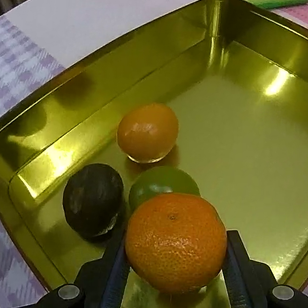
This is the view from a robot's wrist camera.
From the image, the width of the mandarin at (147, 132) is estimated at 3.9 centimeters.
Of the mandarin at (147, 132) and the dark brown round fruit at (92, 200), the more remote from the camera is the mandarin.
